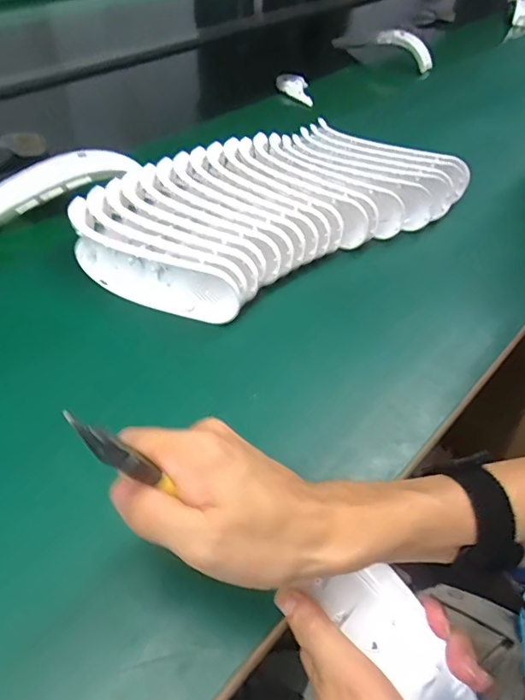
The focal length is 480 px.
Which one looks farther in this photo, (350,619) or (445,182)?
(445,182)

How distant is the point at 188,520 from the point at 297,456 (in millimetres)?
161

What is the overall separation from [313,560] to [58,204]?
1.481 ft

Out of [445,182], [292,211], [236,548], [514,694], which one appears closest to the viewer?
[236,548]

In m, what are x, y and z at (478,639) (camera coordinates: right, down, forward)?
(0.177, 0.237, 0.395)

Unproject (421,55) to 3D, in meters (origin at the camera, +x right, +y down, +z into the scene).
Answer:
(0.287, -0.530, 0.866)

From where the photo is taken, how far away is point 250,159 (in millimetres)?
527

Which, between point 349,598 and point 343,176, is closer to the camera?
point 349,598

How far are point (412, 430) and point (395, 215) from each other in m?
0.246

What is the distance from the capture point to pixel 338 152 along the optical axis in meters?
0.549

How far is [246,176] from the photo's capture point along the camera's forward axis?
506 mm

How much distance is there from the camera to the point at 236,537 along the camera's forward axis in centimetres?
21.1

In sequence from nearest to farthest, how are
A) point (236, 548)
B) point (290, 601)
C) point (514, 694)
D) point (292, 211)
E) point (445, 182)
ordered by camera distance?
point (236, 548)
point (290, 601)
point (514, 694)
point (292, 211)
point (445, 182)

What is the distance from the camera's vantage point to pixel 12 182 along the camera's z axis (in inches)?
20.24

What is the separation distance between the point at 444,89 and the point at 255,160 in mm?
634

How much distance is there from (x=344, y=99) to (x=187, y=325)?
98.0 centimetres

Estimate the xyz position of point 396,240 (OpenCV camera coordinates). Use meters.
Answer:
(0.149, -0.123, 0.537)

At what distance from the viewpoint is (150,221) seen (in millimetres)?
446

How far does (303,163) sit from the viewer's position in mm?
527

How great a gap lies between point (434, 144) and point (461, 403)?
879 mm

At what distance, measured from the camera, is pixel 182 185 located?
19.21 inches

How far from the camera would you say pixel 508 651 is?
1.260 ft

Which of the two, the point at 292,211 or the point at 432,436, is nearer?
the point at 432,436
